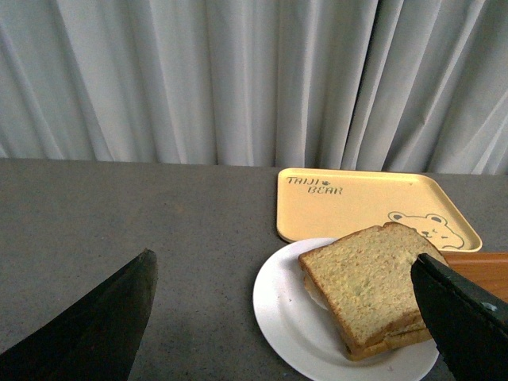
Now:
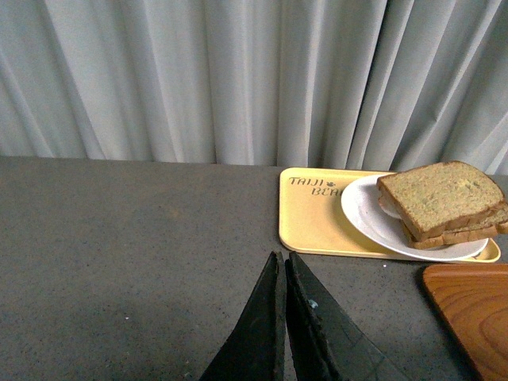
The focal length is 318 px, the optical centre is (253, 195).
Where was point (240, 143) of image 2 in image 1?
[241, 144]
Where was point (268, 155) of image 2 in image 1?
[267, 155]
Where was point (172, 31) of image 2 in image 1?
[177, 40]
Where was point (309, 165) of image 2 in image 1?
[305, 165]
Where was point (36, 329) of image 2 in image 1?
[54, 310]
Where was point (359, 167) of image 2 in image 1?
[353, 167]
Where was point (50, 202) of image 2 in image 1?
[61, 199]
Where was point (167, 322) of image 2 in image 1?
[174, 305]
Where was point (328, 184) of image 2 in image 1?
[323, 183]
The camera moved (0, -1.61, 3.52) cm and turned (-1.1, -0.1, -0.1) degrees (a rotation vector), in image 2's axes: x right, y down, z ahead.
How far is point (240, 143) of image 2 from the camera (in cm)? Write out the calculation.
In image 1: (241, 144)
Lens distortion: small
Without the rotation = (241, 144) rotated by (1.1, 0.1, 0.1) degrees = (242, 138)
Disparity in y = 138 − 143 = -5 px, too small to triangulate
Depth ≈ 63.6 cm
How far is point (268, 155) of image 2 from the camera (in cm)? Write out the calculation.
In image 1: (267, 155)
Lens distortion: small
Without the rotation = (267, 155) rotated by (1.1, 0.1, 0.1) degrees = (268, 149)
Disparity in y = 149 − 155 = -6 px, too small to triangulate
Depth ≈ 67.9 cm
